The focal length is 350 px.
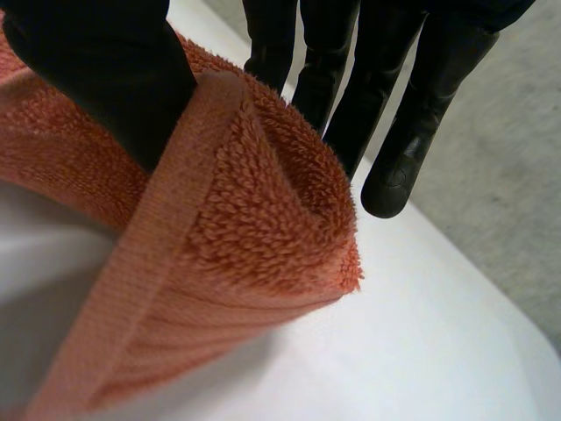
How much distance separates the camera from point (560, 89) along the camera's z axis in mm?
531

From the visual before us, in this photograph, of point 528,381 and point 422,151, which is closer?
point 422,151

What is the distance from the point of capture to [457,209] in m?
0.627

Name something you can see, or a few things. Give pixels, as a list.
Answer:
- towel (254, 220)

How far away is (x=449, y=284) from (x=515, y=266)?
0.790 feet

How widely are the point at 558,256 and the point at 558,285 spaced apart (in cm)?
5.1

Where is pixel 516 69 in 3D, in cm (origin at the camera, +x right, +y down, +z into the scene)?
(38.5, -22.2, 55.0)

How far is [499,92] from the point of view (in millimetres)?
566

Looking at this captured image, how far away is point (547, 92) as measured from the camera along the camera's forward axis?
1.768ft

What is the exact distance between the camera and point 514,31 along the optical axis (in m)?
0.543

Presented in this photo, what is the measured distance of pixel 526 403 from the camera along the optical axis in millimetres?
335

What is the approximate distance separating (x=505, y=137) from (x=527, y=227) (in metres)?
0.159

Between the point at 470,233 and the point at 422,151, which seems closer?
the point at 422,151

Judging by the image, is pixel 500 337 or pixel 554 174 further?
pixel 554 174

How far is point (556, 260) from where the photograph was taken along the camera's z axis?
1.884 feet

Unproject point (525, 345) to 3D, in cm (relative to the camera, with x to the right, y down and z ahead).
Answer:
(34.6, 19.2, 47.7)

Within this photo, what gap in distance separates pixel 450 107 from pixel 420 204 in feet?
0.592

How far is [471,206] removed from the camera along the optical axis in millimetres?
616
